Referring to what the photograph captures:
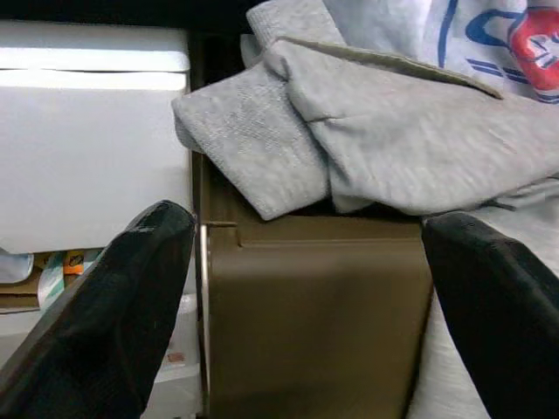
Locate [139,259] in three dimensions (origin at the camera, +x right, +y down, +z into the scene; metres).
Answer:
(-0.026, 0.010, 0.066)

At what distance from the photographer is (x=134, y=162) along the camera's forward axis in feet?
0.87

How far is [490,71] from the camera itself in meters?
0.23

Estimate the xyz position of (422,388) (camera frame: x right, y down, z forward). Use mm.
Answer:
(69, 89, 171)

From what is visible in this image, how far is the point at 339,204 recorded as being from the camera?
0.16 m

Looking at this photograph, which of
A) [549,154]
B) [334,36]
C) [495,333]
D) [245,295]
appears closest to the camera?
[495,333]

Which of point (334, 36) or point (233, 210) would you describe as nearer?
point (233, 210)

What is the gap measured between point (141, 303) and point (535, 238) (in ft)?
0.57

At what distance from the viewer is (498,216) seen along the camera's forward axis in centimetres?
16.7

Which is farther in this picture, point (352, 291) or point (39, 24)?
point (39, 24)

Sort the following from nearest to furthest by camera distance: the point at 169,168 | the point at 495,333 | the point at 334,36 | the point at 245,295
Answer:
the point at 495,333 < the point at 245,295 < the point at 334,36 < the point at 169,168

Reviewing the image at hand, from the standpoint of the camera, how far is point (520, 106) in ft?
0.63

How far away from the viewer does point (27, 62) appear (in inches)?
8.71

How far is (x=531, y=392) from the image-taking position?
0.06 meters

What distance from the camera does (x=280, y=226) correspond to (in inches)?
6.08

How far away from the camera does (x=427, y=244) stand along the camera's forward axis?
0.10 m

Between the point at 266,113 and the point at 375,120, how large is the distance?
47mm

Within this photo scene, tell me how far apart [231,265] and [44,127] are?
18.0 centimetres

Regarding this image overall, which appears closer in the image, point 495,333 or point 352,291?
point 495,333

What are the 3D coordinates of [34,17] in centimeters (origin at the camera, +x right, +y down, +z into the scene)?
(-14.3, -11.0, 20.7)

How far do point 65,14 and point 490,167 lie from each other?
0.814ft

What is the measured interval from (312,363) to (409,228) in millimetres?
76

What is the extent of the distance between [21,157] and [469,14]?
1.032 feet
